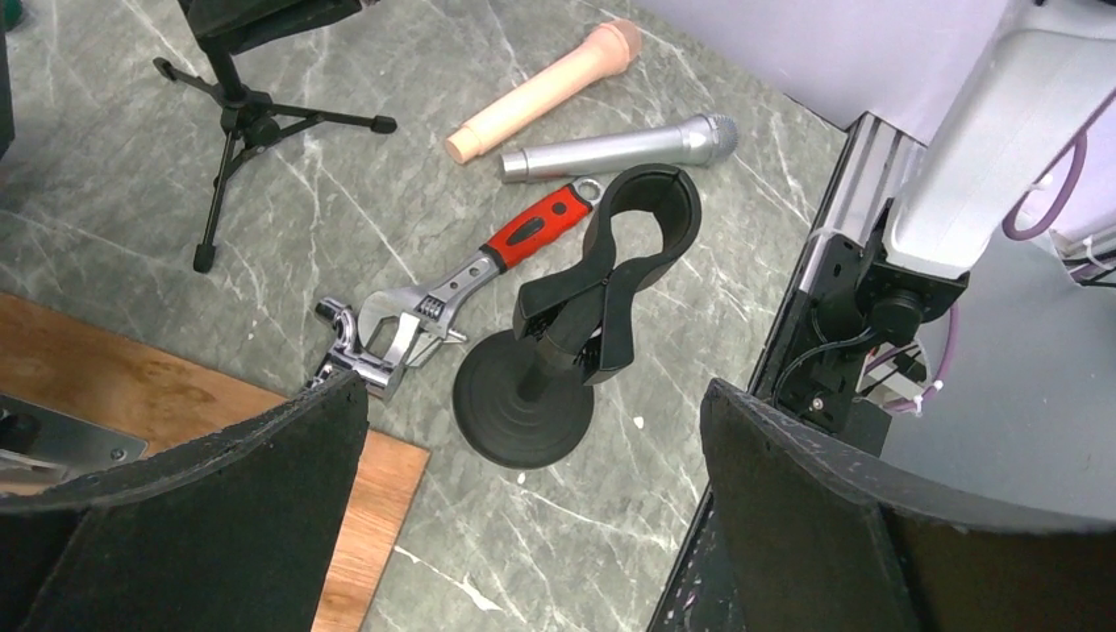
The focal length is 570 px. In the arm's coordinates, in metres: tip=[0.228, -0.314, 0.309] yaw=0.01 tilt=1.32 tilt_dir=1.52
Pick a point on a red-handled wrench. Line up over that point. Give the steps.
Red-handled wrench: at (453, 278)
Going straight down, the gripper lands at: (458, 504)
Error right in the image ≈ -0.018 m
Error up in the image ≈ 0.173 m
Image right, in the arm's axes = (cos(yaw), sin(yaw)) = (cos(0.01), sin(0.01)) = (1.000, 0.010)
Image up, in the arm's axes = (-sin(yaw), cos(yaw)) = (-0.010, 1.000)
Move = error right · image right + error up · image up = -0.018 · (1.000, 0.010) + 0.173 · (-0.010, 1.000) = (-0.020, 0.173) m
Goal = tip + move = (0.228, -0.314) + (-0.020, 0.173) = (0.208, -0.141) m
Distance to move = √((-0.020)² + 0.173²) = 0.174 m
Lined up before moving (within 0.02 m)? 0.174 ≥ 0.02, so no
